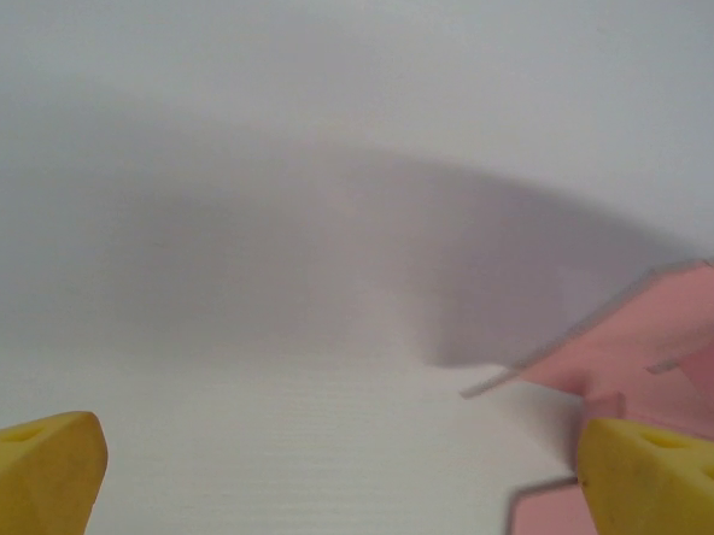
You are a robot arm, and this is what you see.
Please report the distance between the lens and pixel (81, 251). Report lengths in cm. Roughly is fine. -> 18 cm
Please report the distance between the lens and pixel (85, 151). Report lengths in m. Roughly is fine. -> 0.19 m
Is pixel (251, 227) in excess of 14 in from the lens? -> no
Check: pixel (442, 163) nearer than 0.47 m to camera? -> yes
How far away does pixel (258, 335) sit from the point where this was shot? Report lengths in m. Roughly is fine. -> 0.20 m
